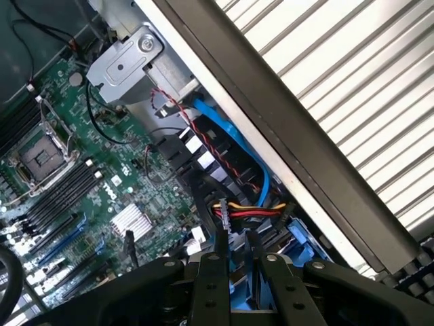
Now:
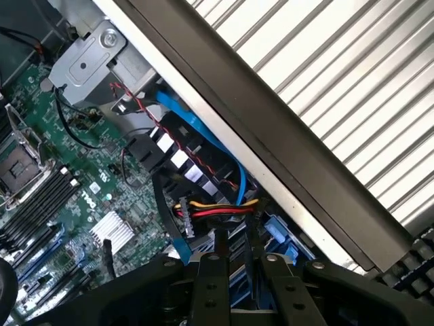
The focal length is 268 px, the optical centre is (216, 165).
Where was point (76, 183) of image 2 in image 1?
[100, 175]
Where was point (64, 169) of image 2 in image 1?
[89, 161]
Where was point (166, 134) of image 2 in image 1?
[196, 136]
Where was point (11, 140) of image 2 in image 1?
[37, 130]
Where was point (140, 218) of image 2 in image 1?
[158, 211]
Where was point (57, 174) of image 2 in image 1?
[81, 166]
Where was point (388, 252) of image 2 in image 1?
[397, 256]
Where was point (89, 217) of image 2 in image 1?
[109, 208]
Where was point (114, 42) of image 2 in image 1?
[151, 47]
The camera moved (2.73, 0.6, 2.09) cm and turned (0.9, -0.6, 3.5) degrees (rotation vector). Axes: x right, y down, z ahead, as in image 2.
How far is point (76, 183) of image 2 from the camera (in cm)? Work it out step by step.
In image 1: (100, 175)
Lens distortion: small
With the camera's turn undone = (100, 175) rotated by (-0.9, 0.6, -3.5) degrees = (104, 186)
Parallax in x = 104 − 76 = 28 px
Pixels from centre = 104 − 216 = -112 px
Depth = (focal length × move right − pixels from centre × move ahead) / parallax = (268 × 2.73 − (-112) × 2.09) / 28 = (731.64 − (-234.08)) / 28 = 965.72 / 28 = 34.5 cm
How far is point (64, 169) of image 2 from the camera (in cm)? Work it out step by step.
In image 1: (89, 161)
Lens distortion: small
With the camera's turn undone = (89, 161) rotated by (-0.9, 0.6, -3.5) degrees = (93, 173)
Parallax in x = 93 − 64 = 29 px
Pixels from centre = 93 − 216 = -123 px
Depth = (focal length × move right − pixels from centre × move ahead) / parallax = (268 × 2.73 − (-123) × 2.09) / 29 = (731.64 − (-257.07)) / 29 = 988.71 / 29 = 34.1 cm
